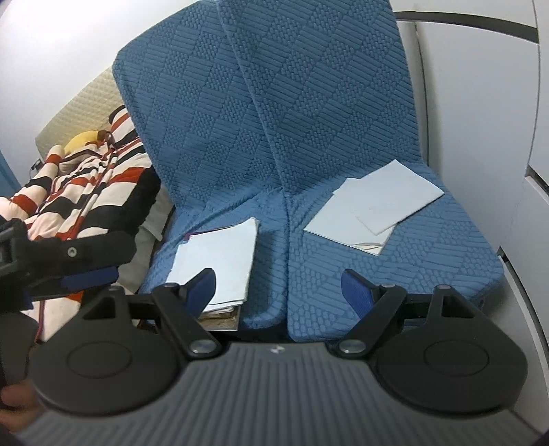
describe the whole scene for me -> a blue textured sofa sits in the middle of the view with white sheets of paper lying on its seat. to the left there's a striped blanket in dark, white and rusty tones, and to the right there are pale cabinet-like panels. the black parts of a gripper fill the bottom of the view.
Tell me if the striped blanket @ 86,185 is nearer to the camera than 200 centimetres. Return a boolean. -> True
Measure the straight-line distance from the point at 151,86 to the striped blanket @ 86,185. (in centimetres) -> 52.3 centimetres or so.
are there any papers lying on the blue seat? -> yes, there are
At what distance from the camera does the point at 168,219 appear? (in centimetres) -> About 74.7 centimetres.
Does the point at 356,292 or the cream quilted panel @ 82,103 sit farther from the camera? -> The cream quilted panel @ 82,103 is more distant.
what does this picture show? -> a black gripper in front of a blue textured sofa with white papers on it, next to a striped blanket.
